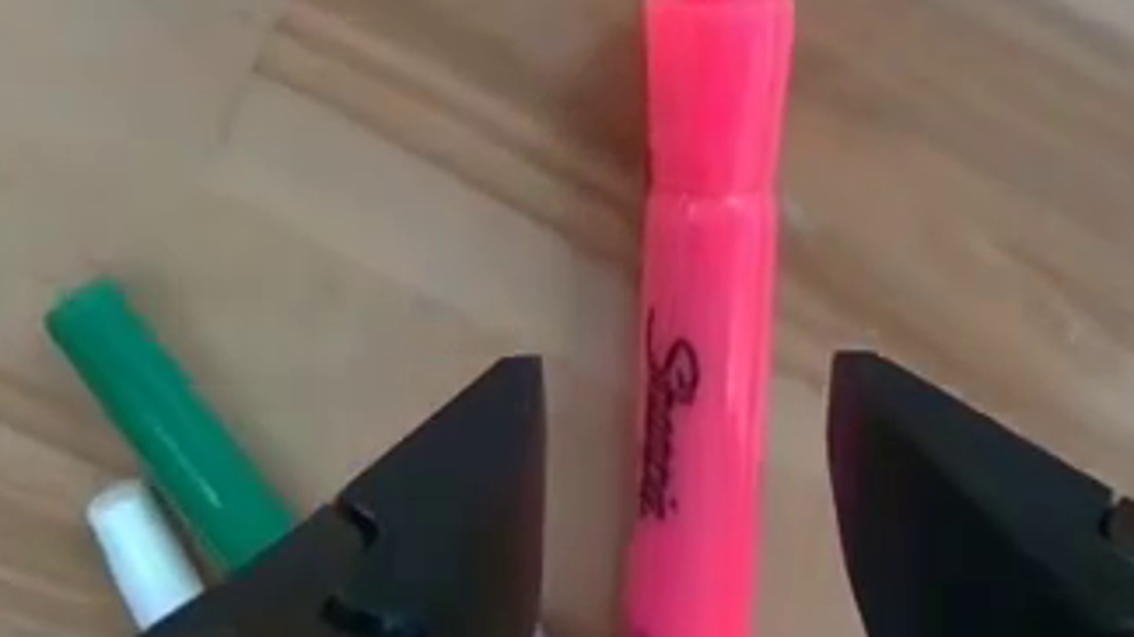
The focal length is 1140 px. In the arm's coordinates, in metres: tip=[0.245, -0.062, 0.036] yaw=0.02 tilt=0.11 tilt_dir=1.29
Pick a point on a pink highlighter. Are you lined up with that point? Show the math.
Pink highlighter: at (698, 446)
Spot straight below the gripper: (660, 282)
Offset right in the image ≈ 0.005 m
Offset up in the image ≈ -0.022 m
Image right, in the arm's axes = (cos(yaw), sin(yaw)) = (cos(0.02), sin(0.02)) = (1.000, 0.020)
Image up, in the arm's axes = (-sin(yaw), cos(yaw)) = (-0.020, 1.000)
Move = offset right · image right + offset up · image up = 0.005 · (1.000, 0.020) + (-0.022) · (-0.020, 1.000) = (0.005, -0.022) m
Goal = tip + move = (0.245, -0.062) + (0.005, -0.022) = (0.250, -0.084) m
Distance to move = √(0.005² + (-0.022)²) = 0.023 m
Lined up (within 0.02 m)? 0.023 ≥ 0.02, so no
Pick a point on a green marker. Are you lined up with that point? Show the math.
Green marker: at (166, 432)
Spot straight below the gripper: (660, 282)
Offset right in the image ≈ -0.065 m
Offset up in the image ≈ -0.022 m
Image right, in the arm's axes = (cos(yaw), sin(yaw)) = (cos(0.02), sin(0.02)) = (1.000, 0.020)
Image up, in the arm's axes = (-sin(yaw), cos(yaw)) = (-0.020, 1.000)
Move = offset right · image right + offset up · image up = -0.065 · (1.000, 0.020) + (-0.022) · (-0.020, 1.000) = (-0.065, -0.023) m
Goal = tip + move = (0.245, -0.062) + (-0.065, -0.023) = (0.180, -0.085) m
Distance to move = √((-0.065)² + (-0.023)²) = 0.069 m
Lined up (within 0.02 m)? 0.069 ≥ 0.02, so no
